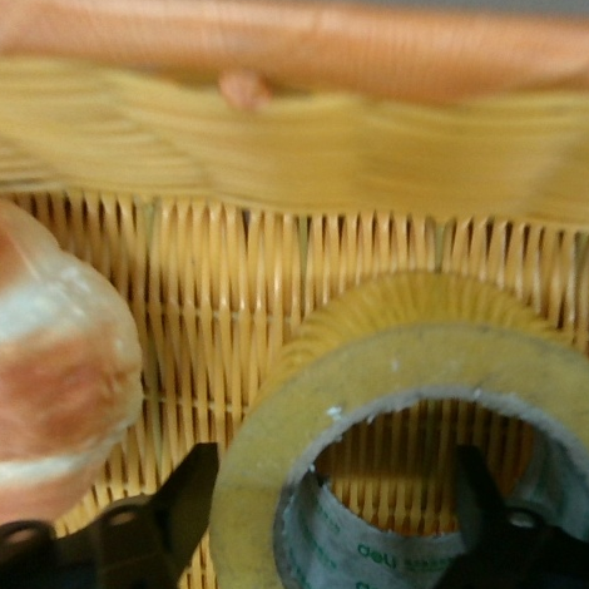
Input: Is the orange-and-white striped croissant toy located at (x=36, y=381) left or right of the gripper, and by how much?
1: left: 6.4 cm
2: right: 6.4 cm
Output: 1
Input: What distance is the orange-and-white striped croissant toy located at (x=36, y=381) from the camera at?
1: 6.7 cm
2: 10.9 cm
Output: 2
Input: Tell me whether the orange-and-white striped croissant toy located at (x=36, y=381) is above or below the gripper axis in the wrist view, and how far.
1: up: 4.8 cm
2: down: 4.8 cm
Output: 1
